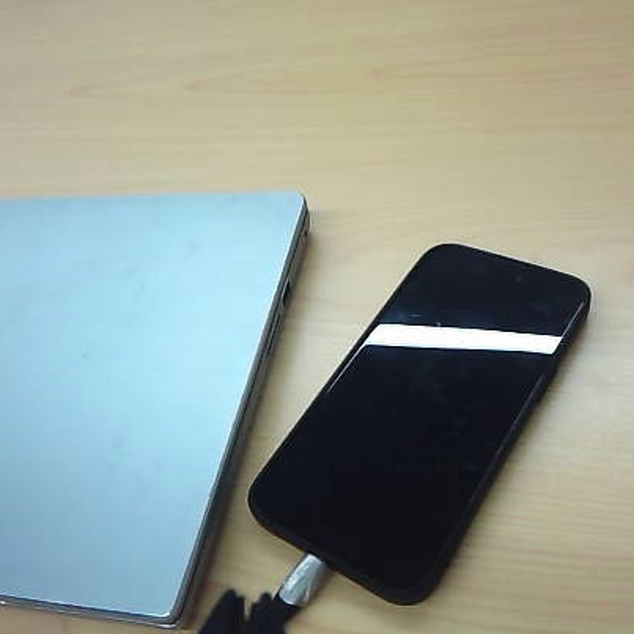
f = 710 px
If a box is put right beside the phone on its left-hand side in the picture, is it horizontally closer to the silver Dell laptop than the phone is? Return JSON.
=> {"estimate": "yes"}
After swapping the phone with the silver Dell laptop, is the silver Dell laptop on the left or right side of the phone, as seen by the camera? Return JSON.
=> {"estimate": "right"}
